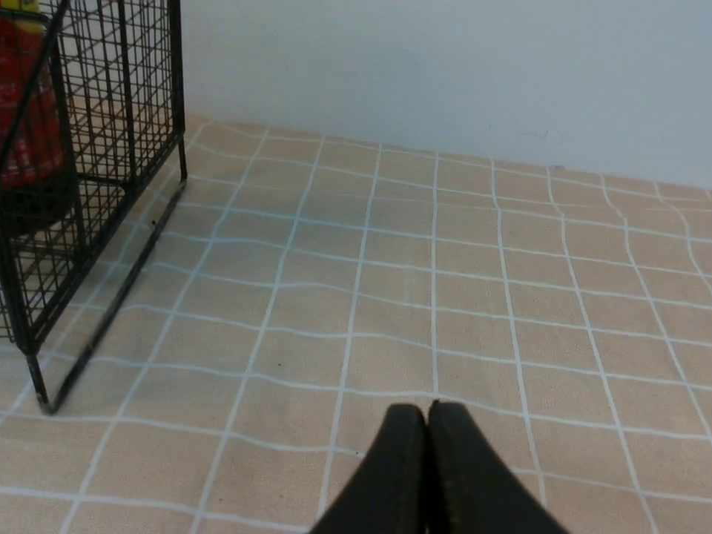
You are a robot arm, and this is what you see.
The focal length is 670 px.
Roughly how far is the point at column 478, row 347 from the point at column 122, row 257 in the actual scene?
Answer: approx 239 mm
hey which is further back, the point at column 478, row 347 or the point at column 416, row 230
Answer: the point at column 416, row 230
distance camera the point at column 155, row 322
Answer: Looks like 406 mm.
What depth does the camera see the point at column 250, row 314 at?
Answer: Estimated at 421 mm.
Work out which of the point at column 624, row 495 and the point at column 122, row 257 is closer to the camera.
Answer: Should be the point at column 624, row 495.
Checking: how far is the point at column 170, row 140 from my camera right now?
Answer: It's 499 mm away.
